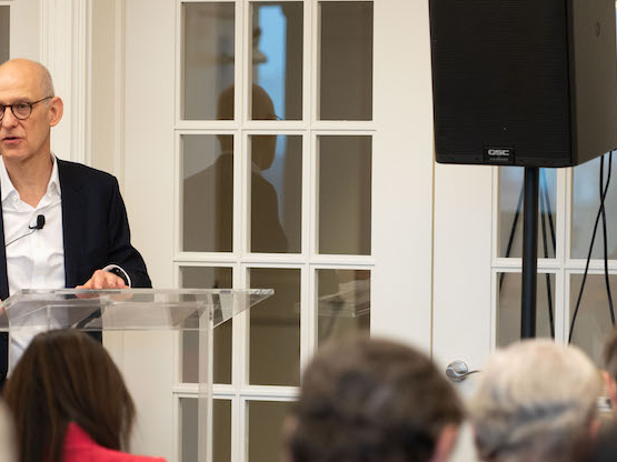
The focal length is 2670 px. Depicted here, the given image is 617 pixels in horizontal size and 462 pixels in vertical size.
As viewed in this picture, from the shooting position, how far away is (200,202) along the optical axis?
8515 millimetres

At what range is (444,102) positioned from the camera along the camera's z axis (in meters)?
6.89

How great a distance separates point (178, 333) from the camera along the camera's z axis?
7.80 metres

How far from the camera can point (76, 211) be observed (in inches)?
284

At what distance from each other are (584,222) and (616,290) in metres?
0.23

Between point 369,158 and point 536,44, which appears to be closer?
point 536,44

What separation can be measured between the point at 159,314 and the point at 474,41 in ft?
4.72

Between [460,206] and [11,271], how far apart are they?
5.22 ft

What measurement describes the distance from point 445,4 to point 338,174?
1.69 m

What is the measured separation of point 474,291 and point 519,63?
1.49 meters

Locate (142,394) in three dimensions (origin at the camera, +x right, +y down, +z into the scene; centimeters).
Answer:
(-44, 44, 719)

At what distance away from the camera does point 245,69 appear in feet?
27.7

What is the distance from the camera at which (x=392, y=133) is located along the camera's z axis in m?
8.24

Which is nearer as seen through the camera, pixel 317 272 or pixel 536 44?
pixel 536 44

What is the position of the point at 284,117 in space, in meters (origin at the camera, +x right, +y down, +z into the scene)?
(-0.08, -0.36, 8.45)

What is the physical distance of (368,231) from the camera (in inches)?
328

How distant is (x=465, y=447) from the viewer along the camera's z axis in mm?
8254

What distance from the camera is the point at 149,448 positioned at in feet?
23.8

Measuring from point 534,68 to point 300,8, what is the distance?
1809mm

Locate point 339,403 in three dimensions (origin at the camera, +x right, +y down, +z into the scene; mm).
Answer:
(38, 213, 3288)

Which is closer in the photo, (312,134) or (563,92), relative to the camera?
(563,92)
